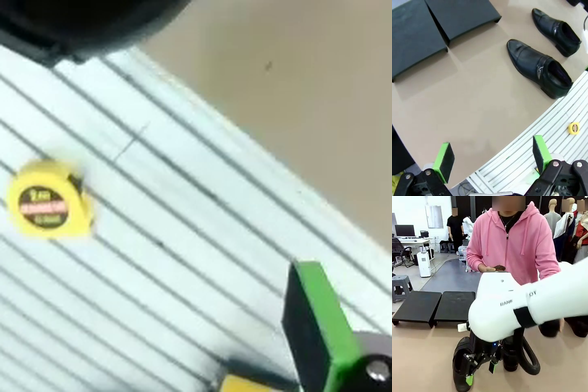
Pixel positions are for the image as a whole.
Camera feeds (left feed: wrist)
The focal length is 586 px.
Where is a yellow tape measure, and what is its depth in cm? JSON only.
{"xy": [47, 199], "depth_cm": 42.4}
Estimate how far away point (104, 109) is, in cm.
41.1
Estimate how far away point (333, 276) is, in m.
0.424
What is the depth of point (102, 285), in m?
0.475
